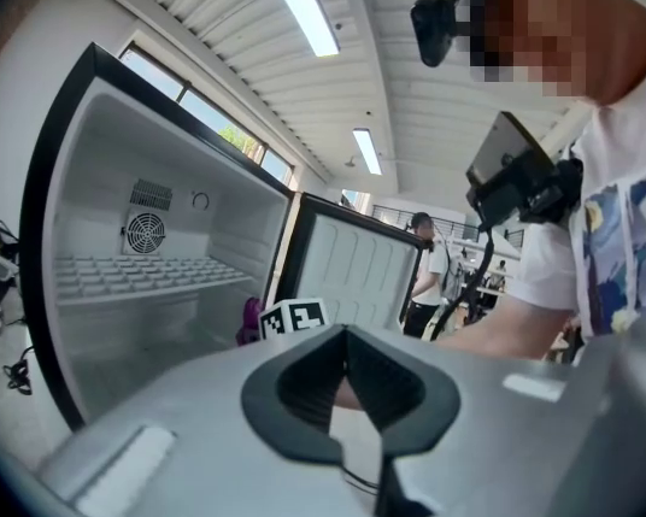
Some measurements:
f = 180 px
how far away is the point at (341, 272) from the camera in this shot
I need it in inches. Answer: about 17 in
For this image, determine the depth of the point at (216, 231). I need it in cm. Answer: about 42 cm
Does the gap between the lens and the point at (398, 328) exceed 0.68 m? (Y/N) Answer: N
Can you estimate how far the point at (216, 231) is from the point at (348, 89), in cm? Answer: about 211 cm
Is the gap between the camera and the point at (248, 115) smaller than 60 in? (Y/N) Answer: N
